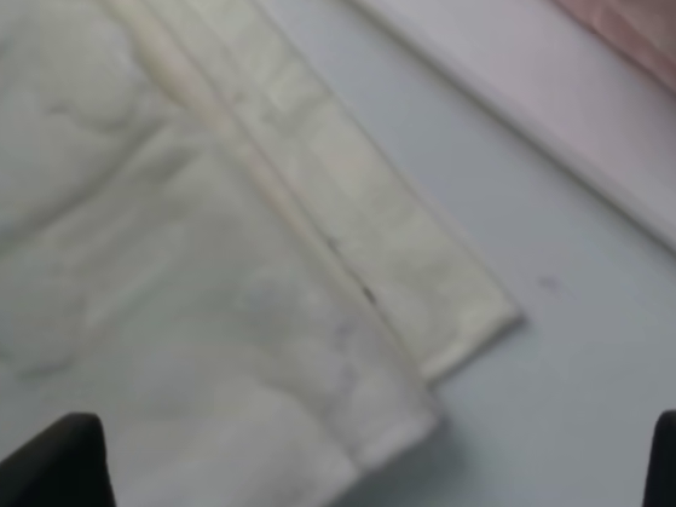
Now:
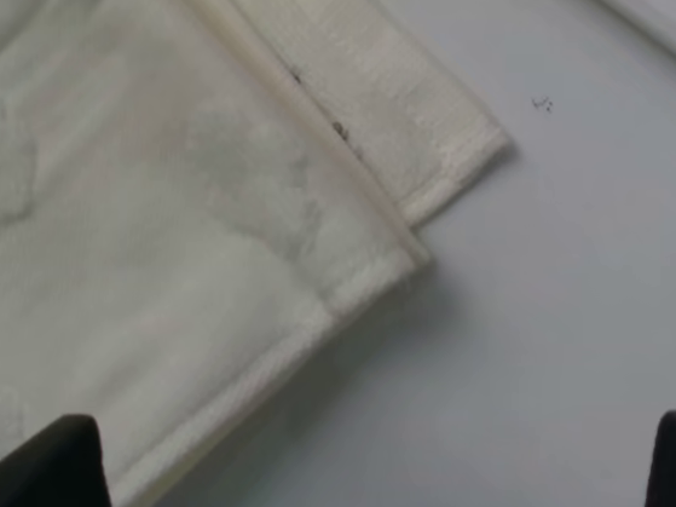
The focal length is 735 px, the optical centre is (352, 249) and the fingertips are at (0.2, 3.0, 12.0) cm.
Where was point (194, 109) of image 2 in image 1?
[245, 275]
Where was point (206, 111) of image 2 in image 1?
[256, 278]
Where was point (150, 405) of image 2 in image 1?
out of view
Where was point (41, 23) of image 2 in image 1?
[111, 190]
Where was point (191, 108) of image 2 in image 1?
[243, 274]
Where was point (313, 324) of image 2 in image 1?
[339, 480]
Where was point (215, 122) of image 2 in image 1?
[266, 289]
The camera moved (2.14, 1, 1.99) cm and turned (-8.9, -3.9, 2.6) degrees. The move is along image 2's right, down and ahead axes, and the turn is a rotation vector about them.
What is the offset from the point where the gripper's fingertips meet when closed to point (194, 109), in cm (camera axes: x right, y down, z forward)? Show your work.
In image 1: (245, 275)
Lens distortion: small
With the camera's turn undone = (245, 275) rotated by (8.9, 3.9, -2.6) degrees = (294, 164)
Disparity in x = 294 - 194 = 100 px
Pixels from centre = 294 - 352 = -58 px
Depth = (focal length · move right - pixels from centre · move ahead) / disparity = (735 · 2.14 - (-58) · 1.99) / 100 = (1572.9 - (-115.42)) / 100 = 1688.32 / 100 = 16.9 cm
Right of the camera = (x - centre x) · depth / focal length = (194 - 352) · 16.9 / 735 = -3.6 cm
Down from the camera = (y - centre y) · depth / focal length = (109 - 249) · 16.9 / 735 = -3.2 cm
Offset = (right, down, depth) - fingertips = (-3.6, -3.2, 16.9) - (0.2, 3.0, 12.0) = (-3.8, -6.2, 4.9) cm
Is that point where the fingertips would close? no
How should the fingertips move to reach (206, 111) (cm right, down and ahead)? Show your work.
In image 1: (256, 278)
Lens distortion: small
With the camera's turn undone = (256, 278) rotated by (8.9, 3.9, -2.6) degrees = (305, 167)
Disparity in x = 305 - 206 = 99 px
Pixels from centre = 305 - 352 = -47 px
Depth = (focal length · move right - pixels from centre · move ahead) / disparity = (735 · 2.14 - (-47) · 1.99) / 99 = (1572.9 - (-93.53)) / 99 = 1666.43 / 99 = 16.8 cm
Right of the camera = (x - centre x) · depth / focal length = (206 - 352) · 16.8 / 735 = -3.3 cm
Down from the camera = (y - centre y) · depth / focal length = (111 - 249) · 16.8 / 735 = -3.2 cm
Offset = (right, down, depth) - fingertips = (-3.3, -3.2, 16.8) - (0.2, 3.0, 12.0) = (-3.5, -6.2, 4.8) cm
Is that point where the fingertips would close? no
